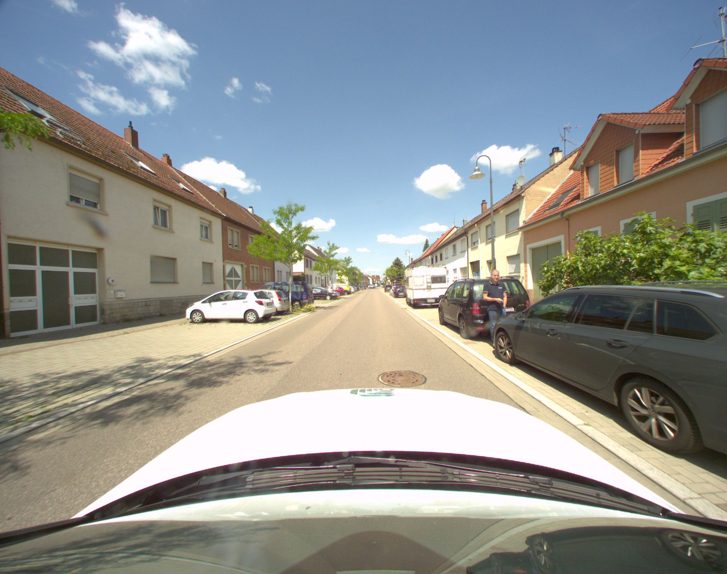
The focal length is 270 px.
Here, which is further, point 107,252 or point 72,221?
point 107,252

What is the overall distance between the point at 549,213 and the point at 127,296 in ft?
70.3

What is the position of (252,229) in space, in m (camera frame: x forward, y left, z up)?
(26.65, 11.38, 5.35)

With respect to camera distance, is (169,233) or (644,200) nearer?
(644,200)

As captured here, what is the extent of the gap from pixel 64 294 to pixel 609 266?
60.4 ft

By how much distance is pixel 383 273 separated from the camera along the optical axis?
66210mm

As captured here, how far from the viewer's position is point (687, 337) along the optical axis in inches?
89.9

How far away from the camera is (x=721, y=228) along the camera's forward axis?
7.03 meters

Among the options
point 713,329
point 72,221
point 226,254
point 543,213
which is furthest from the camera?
point 226,254

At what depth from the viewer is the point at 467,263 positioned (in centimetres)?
2754

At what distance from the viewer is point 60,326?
10.5 meters

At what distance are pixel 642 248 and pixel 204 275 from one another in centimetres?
2246

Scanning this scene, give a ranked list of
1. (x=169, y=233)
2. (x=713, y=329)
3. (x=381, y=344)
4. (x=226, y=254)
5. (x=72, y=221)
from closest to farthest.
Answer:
1. (x=713, y=329)
2. (x=381, y=344)
3. (x=72, y=221)
4. (x=169, y=233)
5. (x=226, y=254)

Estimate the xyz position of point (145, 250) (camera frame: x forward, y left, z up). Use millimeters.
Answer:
(14225, 11690, 1815)

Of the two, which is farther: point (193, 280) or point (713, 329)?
point (193, 280)

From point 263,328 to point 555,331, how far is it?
9.64m

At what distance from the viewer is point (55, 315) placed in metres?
10.4

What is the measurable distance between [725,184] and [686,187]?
0.92 meters

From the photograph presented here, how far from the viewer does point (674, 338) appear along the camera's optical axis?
2379 mm

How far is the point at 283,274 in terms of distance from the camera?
119ft

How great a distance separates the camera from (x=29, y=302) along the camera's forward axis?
9566mm

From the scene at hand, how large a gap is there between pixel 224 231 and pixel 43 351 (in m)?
16.9

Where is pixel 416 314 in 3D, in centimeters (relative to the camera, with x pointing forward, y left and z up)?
(1418, -252, -149)
